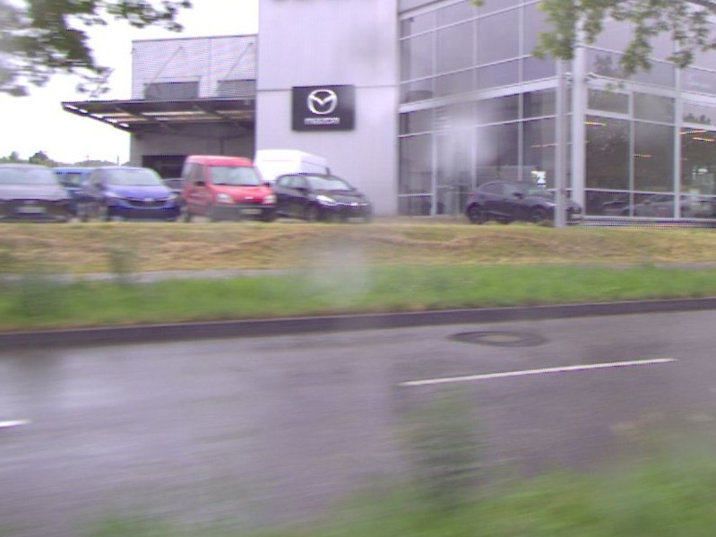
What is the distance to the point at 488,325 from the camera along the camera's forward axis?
11.6 meters

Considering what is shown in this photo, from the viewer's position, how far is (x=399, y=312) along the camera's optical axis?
35.6 feet

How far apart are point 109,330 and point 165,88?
41.5 meters

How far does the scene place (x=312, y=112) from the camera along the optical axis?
39.4 m

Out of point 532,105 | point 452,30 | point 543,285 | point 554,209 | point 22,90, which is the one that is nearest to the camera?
point 543,285

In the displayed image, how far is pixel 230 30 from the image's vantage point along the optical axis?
4758 centimetres

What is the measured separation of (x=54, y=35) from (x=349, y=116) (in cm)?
2666

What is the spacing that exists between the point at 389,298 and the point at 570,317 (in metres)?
2.33

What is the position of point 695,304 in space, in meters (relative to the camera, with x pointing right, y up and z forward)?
(4.93, -0.50, 12.56)

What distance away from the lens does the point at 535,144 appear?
170 ft

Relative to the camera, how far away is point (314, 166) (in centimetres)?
3519

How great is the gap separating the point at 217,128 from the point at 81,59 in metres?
36.8

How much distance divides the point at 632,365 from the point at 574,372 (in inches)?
25.3

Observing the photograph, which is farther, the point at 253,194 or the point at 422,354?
the point at 253,194

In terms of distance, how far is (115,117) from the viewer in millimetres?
48521

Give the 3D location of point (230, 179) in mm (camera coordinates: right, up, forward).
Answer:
(-3158, 2158, 22318)

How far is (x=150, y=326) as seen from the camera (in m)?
9.57

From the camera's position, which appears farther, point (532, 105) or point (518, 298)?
point (532, 105)

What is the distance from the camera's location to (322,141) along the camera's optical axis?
129ft

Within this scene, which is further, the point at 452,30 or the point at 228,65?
the point at 228,65

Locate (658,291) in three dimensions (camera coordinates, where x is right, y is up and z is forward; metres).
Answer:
(4.39, -0.34, 12.65)

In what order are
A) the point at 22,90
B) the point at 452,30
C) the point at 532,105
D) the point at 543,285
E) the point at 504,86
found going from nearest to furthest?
1. the point at 543,285
2. the point at 22,90
3. the point at 504,86
4. the point at 532,105
5. the point at 452,30

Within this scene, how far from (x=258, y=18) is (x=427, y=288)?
3106 cm
